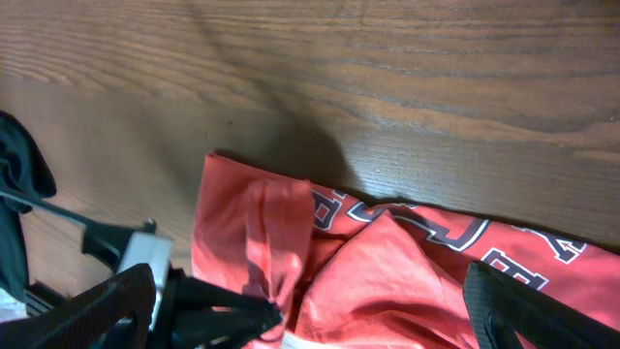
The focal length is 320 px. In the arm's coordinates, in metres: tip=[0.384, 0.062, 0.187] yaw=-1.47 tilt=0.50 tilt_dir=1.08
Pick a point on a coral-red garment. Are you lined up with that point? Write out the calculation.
Coral-red garment: pixel (382, 256)
Where the gripper would land: (403, 181)
Error right in the picture ≈ -0.010 m
Error up in the picture ≈ -0.058 m
Picture right, in the arm's axes = (cos(yaw), sin(yaw)) = (cos(-1.47), sin(-1.47)) = (0.101, -0.995)
Picture up, in the arm's axes = (-sin(yaw), cos(yaw)) = (0.995, 0.101)
Move = error right × picture right + error up × picture up = -0.010 × (0.101, -0.995) + (-0.058) × (0.995, 0.101) = (-0.059, 0.004) m
Target = tip + move = (0.384, 0.062) + (-0.059, 0.004) = (0.325, 0.066) m
Distance to move = √((-0.059)² + 0.004²) = 0.059 m
Lined up (within 0.02 m)? 0.059 ≥ 0.02, so no
